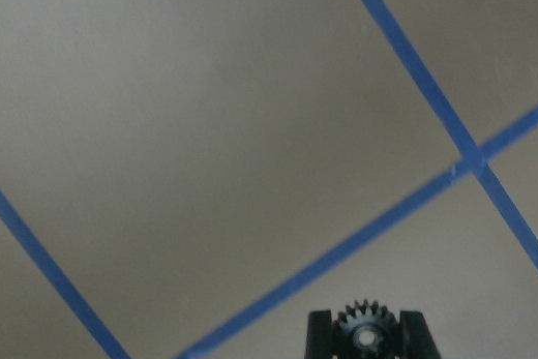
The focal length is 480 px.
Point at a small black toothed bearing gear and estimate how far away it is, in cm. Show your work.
Position in the image: (365, 331)
Opposite edges: (333, 338), (397, 338)
Size in pixels = 397 - 333 = 64 px
Actual size ≈ 1.9 cm
Distance from the camera = focal length * actual size / size in pixels = 480 * 1.9 / 64 = 14.2 cm
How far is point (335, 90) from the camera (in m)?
0.28
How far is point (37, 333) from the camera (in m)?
0.29
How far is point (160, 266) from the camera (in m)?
0.29
